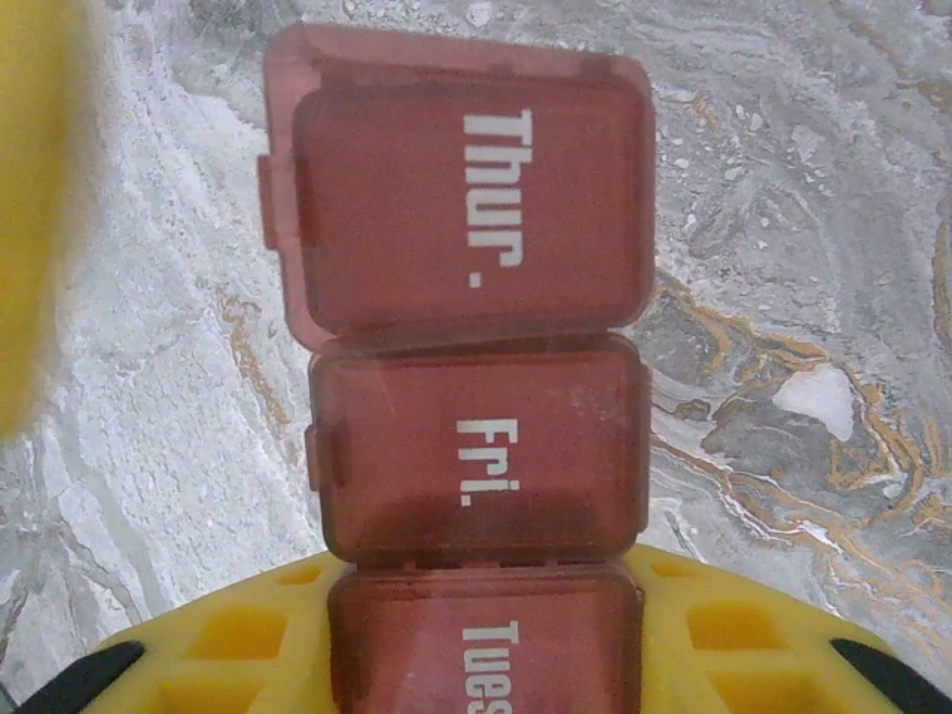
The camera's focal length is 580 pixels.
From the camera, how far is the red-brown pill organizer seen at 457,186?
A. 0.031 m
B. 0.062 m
B
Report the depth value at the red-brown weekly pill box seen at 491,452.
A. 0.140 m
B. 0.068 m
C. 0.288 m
B
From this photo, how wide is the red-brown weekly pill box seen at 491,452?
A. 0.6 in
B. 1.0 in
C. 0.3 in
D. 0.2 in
B
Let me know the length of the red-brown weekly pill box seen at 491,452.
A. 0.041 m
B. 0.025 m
A
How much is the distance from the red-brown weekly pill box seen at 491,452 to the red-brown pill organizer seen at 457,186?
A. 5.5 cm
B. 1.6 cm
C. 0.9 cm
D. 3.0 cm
D
